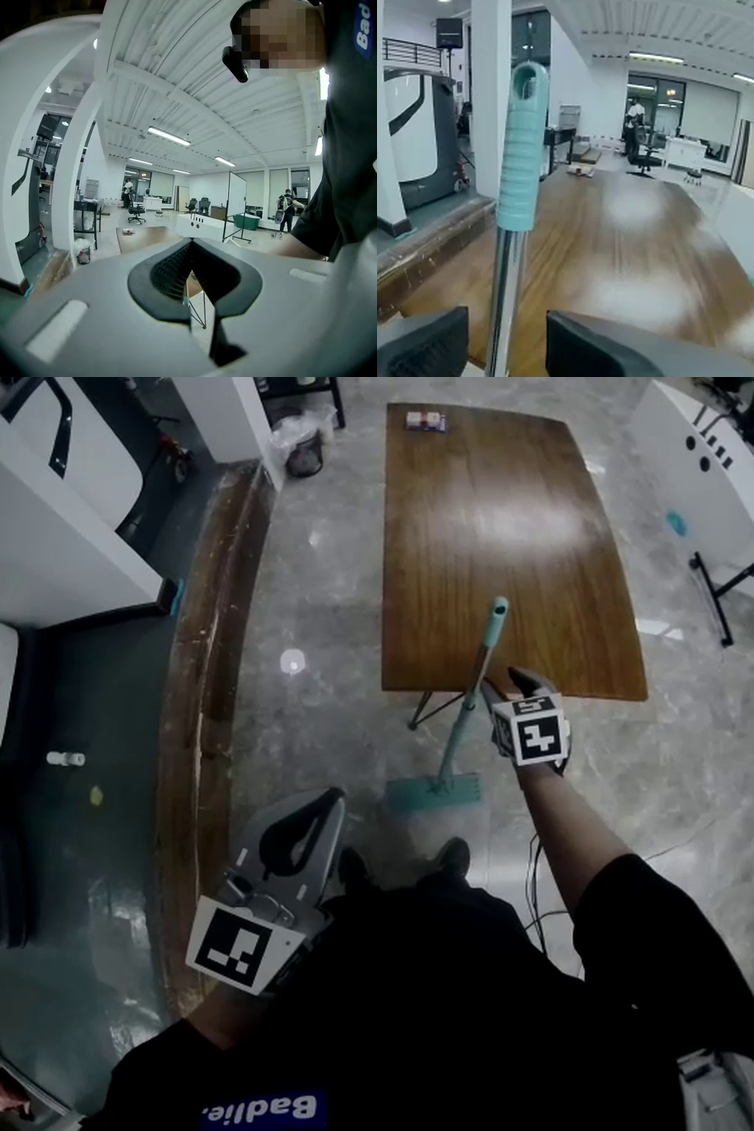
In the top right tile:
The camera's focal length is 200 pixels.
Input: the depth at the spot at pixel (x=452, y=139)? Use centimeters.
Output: 148.7 centimeters
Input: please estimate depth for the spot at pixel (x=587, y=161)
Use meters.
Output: 4.851 meters
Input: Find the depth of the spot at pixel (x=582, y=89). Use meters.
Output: 6.089 meters
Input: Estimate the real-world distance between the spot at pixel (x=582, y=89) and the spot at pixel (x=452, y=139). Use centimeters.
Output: 548.1 centimeters
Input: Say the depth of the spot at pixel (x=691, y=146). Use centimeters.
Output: 507.6 centimeters
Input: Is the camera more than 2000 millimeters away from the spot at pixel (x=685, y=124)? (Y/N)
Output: Y
